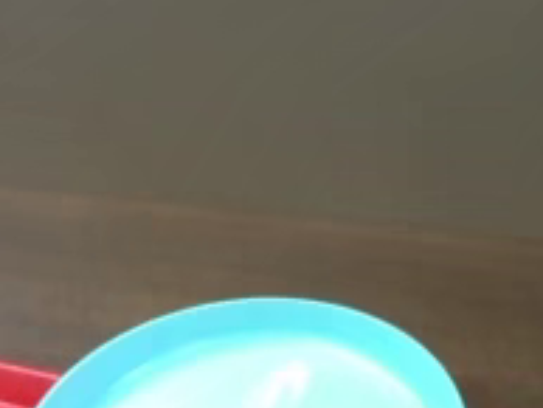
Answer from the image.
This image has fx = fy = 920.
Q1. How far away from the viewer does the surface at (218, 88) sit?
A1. 646 mm

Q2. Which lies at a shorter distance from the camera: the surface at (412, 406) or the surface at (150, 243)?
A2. the surface at (412, 406)

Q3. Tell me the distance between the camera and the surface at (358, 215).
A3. 647 mm

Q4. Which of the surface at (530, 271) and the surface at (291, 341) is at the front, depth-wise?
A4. the surface at (291, 341)

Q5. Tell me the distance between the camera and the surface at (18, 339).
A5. 513 mm

